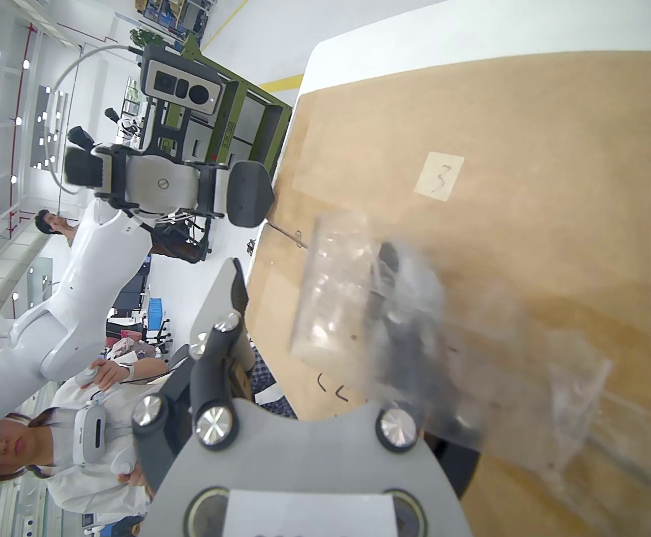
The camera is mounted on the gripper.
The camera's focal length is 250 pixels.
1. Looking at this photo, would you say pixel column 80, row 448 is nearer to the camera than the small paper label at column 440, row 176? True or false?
false
